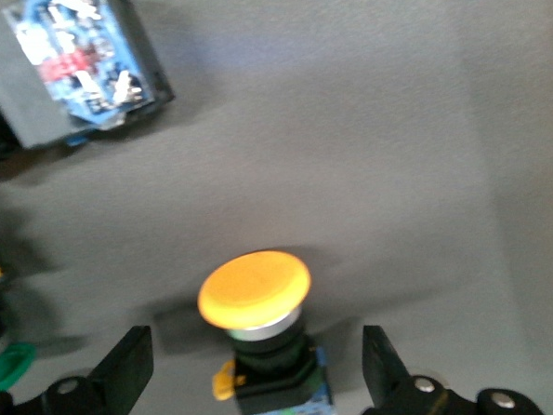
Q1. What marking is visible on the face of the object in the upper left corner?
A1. It bears a mottled blue and white pattern with a red patch.

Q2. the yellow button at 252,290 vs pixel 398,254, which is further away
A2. The more distant is pixel 398,254.

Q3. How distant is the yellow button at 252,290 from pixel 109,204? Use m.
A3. The distance is about 0.063 meters.

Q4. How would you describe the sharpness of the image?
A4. Somewhat soft and blurry

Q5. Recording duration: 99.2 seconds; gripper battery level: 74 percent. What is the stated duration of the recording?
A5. The stated duration of the recording is 99.2 seconds.

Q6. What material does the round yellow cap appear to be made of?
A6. The round yellow cap appears to be made of plastic.

